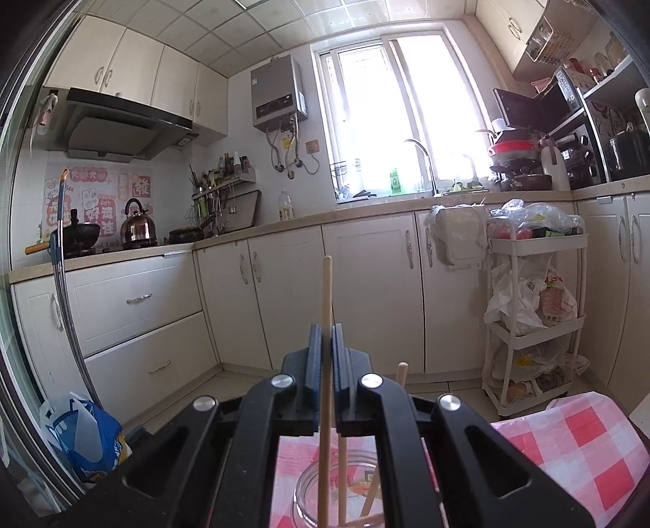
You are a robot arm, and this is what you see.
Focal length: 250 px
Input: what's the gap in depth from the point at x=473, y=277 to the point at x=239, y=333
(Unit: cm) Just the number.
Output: 41.5
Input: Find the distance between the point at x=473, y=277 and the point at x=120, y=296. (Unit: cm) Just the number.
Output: 143.0
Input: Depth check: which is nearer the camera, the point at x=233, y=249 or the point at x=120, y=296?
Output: point at x=120, y=296
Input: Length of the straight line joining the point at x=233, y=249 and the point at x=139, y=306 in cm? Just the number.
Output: 54.1
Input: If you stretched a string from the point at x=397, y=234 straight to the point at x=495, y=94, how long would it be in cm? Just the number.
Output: 106.8
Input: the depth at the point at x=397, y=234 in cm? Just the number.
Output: 90.7
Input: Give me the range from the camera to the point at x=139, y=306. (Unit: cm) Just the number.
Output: 88.8
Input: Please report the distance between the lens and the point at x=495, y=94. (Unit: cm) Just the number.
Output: 86.2
